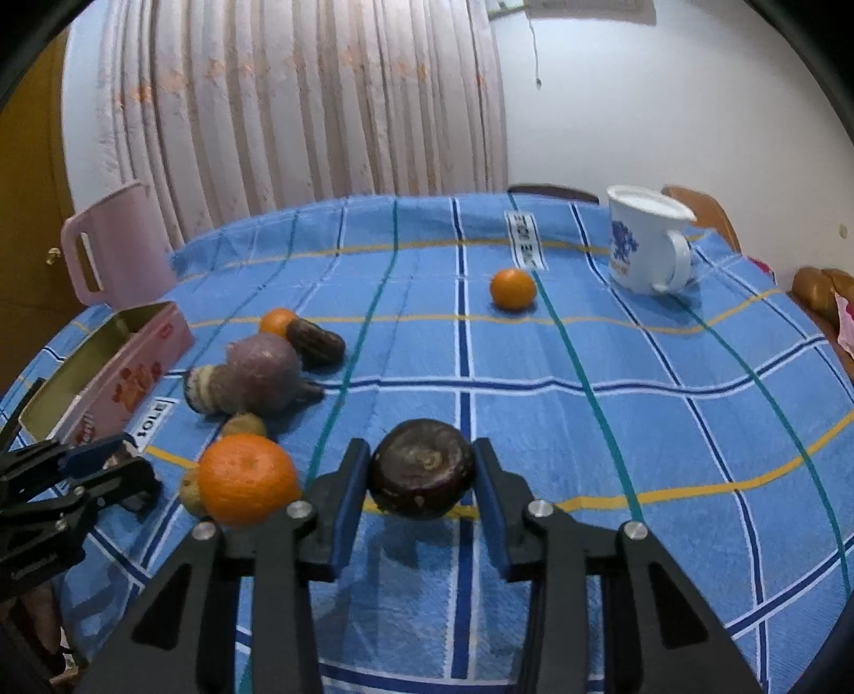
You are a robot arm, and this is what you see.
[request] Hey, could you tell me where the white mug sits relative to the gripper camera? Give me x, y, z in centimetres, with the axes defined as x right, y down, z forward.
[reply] (22.6, -10.7, 24.3)
